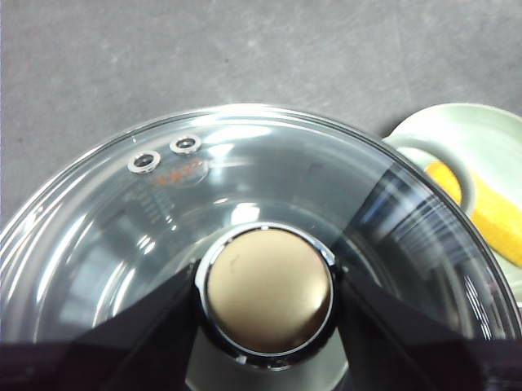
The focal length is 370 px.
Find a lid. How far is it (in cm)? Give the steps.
Position in the image: (139, 209)
Opposite edges: (9, 224), (467, 221)
Span in the image = sqrt((467 - 9)**2 + (224 - 221)**2) = 458 px
Physical span ~ 19.9 cm
Depth = focal length * physical span / span in the image = 370 * 19.9 / 458 = 16.1 cm
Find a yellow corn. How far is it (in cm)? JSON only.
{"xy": [497, 219], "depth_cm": 31.8}
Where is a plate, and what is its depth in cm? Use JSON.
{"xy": [483, 133], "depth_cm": 39.0}
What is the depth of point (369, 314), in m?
0.09
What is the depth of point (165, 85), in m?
0.41
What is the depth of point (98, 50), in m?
0.43
